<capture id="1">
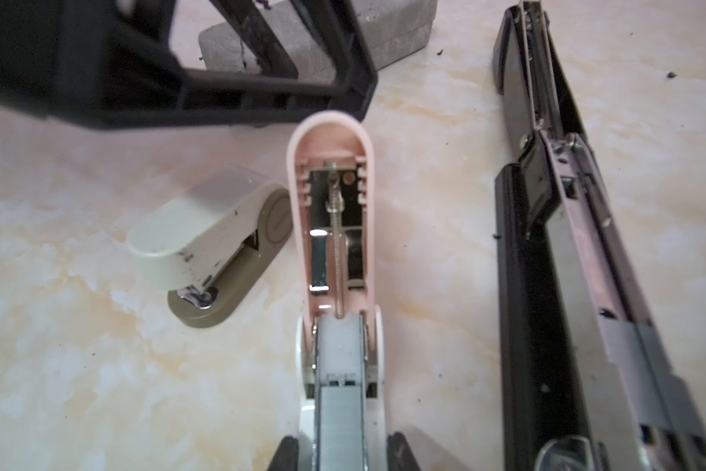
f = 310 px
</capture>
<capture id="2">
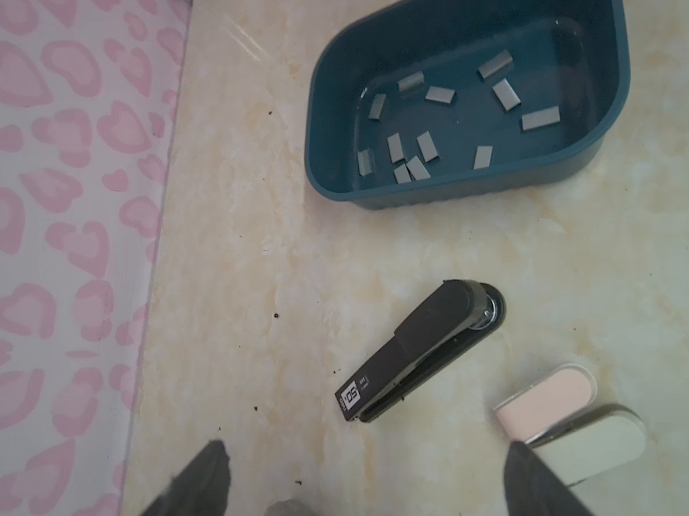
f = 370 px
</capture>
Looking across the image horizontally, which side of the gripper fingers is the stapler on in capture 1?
Left
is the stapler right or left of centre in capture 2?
Right
